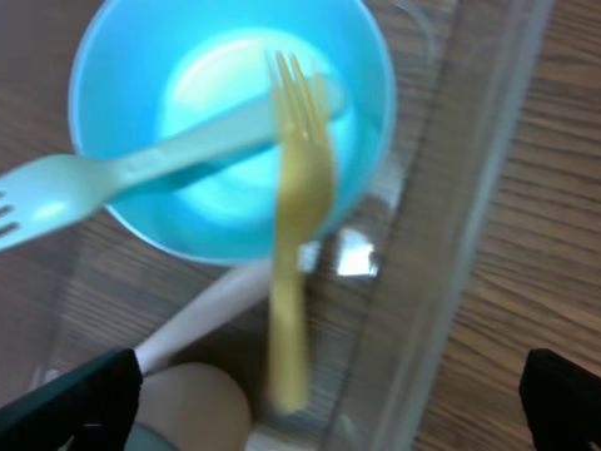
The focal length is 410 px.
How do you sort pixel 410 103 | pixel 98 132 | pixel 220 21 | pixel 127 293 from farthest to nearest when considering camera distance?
pixel 127 293, pixel 410 103, pixel 220 21, pixel 98 132

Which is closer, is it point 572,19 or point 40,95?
point 572,19

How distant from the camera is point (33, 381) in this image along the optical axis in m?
0.234

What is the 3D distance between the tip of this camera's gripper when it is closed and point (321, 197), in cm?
7.1

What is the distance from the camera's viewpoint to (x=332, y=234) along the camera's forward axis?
21.2 centimetres

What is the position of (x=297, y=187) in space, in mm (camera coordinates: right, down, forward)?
(-1, -14, 149)

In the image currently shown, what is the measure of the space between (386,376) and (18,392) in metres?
0.204

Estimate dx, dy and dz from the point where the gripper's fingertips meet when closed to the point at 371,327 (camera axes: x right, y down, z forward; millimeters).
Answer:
(31, 18, 115)

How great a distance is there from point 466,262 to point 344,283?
0.207 feet

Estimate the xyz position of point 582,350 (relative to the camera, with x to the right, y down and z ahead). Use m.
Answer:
(0.143, 0.063, 0.195)

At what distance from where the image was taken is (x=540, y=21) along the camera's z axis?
0.650 feet

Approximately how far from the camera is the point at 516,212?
20.0 cm

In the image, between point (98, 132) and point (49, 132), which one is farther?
point (49, 132)

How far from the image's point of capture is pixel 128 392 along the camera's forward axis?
9.5cm

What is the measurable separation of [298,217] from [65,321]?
162 millimetres

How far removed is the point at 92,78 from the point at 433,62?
0.514ft

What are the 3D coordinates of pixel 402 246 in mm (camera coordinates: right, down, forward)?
(53, 11, 207)

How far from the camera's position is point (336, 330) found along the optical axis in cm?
21.1

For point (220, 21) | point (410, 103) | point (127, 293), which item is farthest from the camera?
point (127, 293)

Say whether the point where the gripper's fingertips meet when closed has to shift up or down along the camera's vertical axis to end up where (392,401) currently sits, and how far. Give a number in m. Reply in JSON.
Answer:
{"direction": "down", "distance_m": 0.057}

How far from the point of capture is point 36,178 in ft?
0.442

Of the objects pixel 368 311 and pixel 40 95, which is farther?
pixel 40 95

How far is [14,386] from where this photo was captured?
23.5 cm

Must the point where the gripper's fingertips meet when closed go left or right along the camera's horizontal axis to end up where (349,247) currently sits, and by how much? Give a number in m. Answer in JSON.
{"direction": "right", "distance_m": 0.020}

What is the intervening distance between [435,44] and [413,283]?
0.404 ft

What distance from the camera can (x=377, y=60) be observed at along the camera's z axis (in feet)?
0.479

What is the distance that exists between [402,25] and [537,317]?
16.4 centimetres
